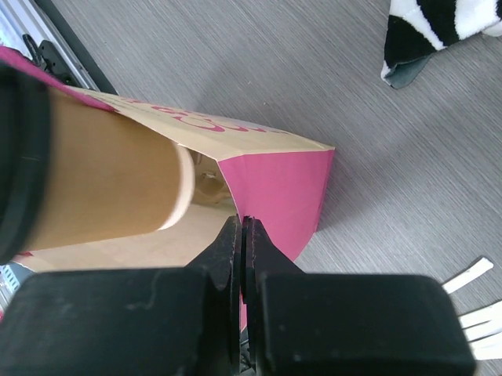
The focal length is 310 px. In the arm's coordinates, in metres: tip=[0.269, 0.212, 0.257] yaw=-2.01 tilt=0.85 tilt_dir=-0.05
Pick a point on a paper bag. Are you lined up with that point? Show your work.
Paper bag: at (263, 172)
Going straight down, the gripper lands at: (300, 198)
Gap right in the image ≈ -0.002 m
Gap up in the image ≈ 0.025 m
Image right, in the arm's axes = (cos(yaw), sin(yaw)) = (cos(-2.01), sin(-2.01)) = (-0.425, -0.905)
Image up, in the arm's axes = (-sin(yaw), cos(yaw)) = (0.905, -0.425)
Move = gap right × image right + gap up × image up = -0.002 × (-0.425, -0.905) + 0.025 × (0.905, -0.425) = (0.023, -0.009) m
Goal = tip + move = (0.269, 0.212) + (0.023, -0.009) = (0.292, 0.203) m
Distance to move = √(0.023² + (-0.009)²) = 0.025 m
Lined up (within 0.02 m)? 0.025 ≥ 0.02, so no
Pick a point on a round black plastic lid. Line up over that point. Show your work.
Round black plastic lid: at (25, 101)
Going straight down, the gripper lands at: (300, 198)
Gap right in the image ≈ -0.056 m
Gap up in the image ≈ 0.052 m
Image right, in the arm's axes = (cos(yaw), sin(yaw)) = (cos(-2.01), sin(-2.01)) = (-0.425, -0.905)
Image up, in the arm's axes = (-sin(yaw), cos(yaw)) = (0.905, -0.425)
Move = gap right × image right + gap up × image up = -0.056 × (-0.425, -0.905) + 0.052 × (0.905, -0.425) = (0.071, 0.029) m
Goal = tip + move = (0.269, 0.212) + (0.071, 0.029) = (0.340, 0.241) m
Distance to move = √(0.071² + 0.029²) = 0.077 m
Lined up to begin with (within 0.02 m)? 0.077 ≥ 0.02, so no
